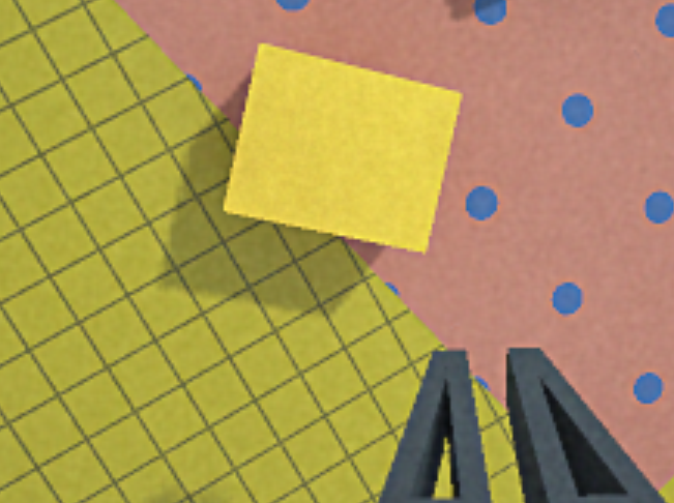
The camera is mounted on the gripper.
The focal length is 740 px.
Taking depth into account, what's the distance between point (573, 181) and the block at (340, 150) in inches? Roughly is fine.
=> About 3 in
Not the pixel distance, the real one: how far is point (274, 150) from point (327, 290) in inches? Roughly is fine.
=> About 2 in
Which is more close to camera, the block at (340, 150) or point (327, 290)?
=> The block at (340, 150)
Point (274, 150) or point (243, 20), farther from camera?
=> Point (243, 20)
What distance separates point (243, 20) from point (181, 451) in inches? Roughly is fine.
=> About 4 in
